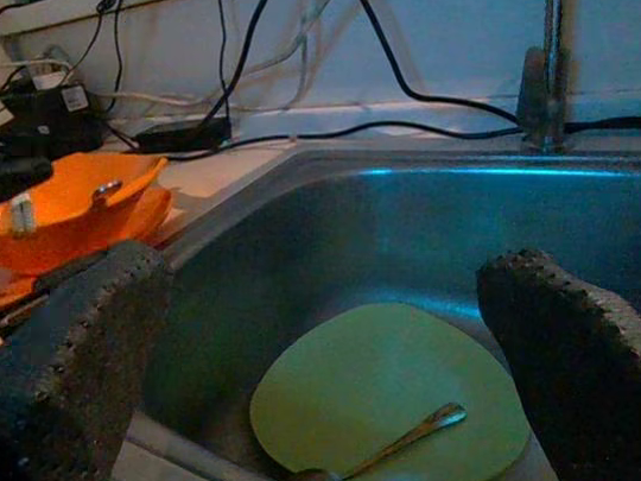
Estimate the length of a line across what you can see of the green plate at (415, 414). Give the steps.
Physical span ≈ 23.0 cm
Opposite edges: (277, 358), (519, 456)
Apparent span = √((519 − 277)² + (456 − 358)²) = 261 px
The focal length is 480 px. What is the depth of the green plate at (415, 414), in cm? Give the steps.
Distance from the camera = focal length × physical span ÷ apparent span = 480 × 23.0 ÷ 261 = 42.3 cm
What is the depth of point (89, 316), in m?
0.068
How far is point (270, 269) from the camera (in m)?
0.469
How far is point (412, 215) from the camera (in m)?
0.490
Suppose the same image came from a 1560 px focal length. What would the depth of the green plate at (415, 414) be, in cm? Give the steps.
Distance from the camera = focal length × physical span ÷ apparent span = 1560 × 23.0 ÷ 261 = 137.5 cm
